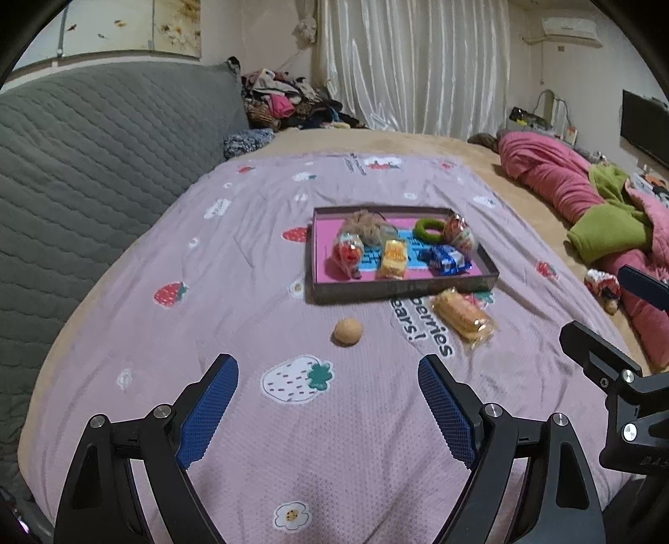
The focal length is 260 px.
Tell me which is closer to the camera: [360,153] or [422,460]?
[422,460]

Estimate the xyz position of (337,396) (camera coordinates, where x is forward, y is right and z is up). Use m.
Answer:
(0.254, 0.007, -0.115)

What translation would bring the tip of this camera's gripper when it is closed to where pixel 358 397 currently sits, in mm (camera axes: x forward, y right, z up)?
(121, 29, -81)

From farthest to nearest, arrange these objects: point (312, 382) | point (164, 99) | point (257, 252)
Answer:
1. point (164, 99)
2. point (257, 252)
3. point (312, 382)

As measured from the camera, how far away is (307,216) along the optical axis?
535 mm

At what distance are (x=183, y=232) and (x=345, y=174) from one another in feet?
1.564

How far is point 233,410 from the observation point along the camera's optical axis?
23.7cm

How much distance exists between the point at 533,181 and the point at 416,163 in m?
0.486

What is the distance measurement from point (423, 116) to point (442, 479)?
9.482 ft

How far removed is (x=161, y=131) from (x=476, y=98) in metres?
3.025

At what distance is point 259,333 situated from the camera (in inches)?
12.45

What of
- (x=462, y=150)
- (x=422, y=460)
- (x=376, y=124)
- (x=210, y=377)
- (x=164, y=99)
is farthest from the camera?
(x=376, y=124)

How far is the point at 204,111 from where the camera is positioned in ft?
2.884

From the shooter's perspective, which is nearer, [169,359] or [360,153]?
[169,359]

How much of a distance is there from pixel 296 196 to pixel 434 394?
58.2 cm

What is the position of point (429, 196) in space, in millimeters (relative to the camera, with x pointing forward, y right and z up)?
(595, 252, 230)

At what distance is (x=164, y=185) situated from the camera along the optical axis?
0.661 m

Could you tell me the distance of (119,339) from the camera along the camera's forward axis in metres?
0.284

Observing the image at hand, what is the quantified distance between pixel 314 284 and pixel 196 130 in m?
0.965

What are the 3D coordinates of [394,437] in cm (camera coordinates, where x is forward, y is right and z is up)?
(21.4, 6.2, -14.6)

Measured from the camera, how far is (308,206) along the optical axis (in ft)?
1.846

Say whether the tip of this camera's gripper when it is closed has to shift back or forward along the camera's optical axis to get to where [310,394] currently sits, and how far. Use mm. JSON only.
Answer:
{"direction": "forward", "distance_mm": 125}

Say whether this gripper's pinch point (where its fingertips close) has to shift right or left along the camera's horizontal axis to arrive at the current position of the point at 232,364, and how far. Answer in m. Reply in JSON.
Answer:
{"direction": "left", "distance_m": 0.045}

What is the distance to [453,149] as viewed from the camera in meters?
1.139

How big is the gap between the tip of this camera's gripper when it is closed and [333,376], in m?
0.156

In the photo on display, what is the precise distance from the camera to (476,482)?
0.141 feet

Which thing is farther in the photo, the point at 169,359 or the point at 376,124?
the point at 376,124
